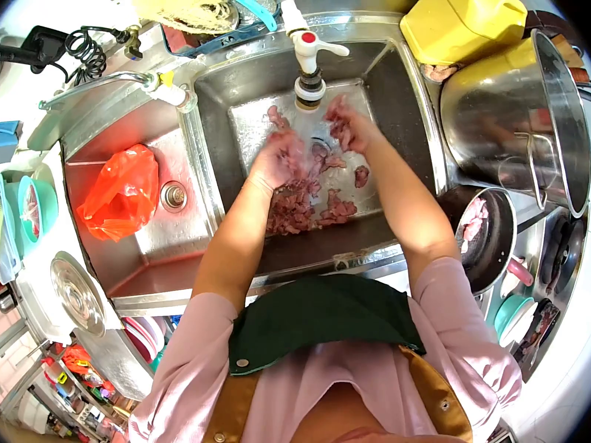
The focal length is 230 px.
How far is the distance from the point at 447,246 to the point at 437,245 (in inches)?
0.67

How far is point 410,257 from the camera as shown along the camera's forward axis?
0.32 metres

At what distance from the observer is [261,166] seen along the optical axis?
15.77 inches

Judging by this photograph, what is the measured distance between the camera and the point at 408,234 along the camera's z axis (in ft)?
1.05

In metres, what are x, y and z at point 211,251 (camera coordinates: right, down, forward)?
(-0.128, 0.046, 0.330)

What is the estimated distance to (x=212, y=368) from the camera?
0.584ft

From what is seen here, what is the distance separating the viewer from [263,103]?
637 millimetres

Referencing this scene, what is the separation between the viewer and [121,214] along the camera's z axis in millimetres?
653

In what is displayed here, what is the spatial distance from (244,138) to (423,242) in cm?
57.7

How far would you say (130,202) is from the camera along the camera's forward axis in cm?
68.4

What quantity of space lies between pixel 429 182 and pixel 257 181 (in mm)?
380

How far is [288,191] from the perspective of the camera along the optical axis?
2.263 ft

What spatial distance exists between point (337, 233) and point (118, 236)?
633 mm

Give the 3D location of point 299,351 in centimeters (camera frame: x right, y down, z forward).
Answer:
(0.6, 14.0, 21.8)

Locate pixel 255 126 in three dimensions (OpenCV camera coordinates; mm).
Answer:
(-120, -296, 653)

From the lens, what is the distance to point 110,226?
1.370ft

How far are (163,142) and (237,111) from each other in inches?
11.06
